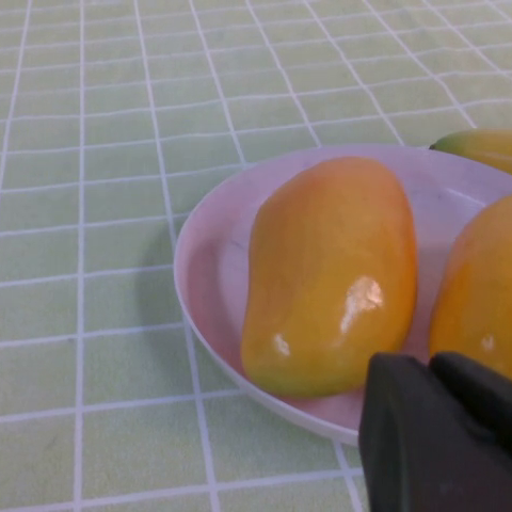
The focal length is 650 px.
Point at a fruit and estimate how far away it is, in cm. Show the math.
Position in the image: (334, 256)
Edges: (249, 270), (416, 284)
Size in the image = √((416 − 249)² + (284 − 270)²) = 168 px
Real size ≈ 6.3 cm
Depth = focal length × real size ÷ size in the image = 650 × 6.3 ÷ 168 = 24.4 cm
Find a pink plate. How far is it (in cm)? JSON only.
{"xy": [447, 187], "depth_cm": 34.1}
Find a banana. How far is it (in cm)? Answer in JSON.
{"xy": [480, 144], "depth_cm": 34.0}
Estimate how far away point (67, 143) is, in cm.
41.4
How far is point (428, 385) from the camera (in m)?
0.098
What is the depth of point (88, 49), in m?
0.516
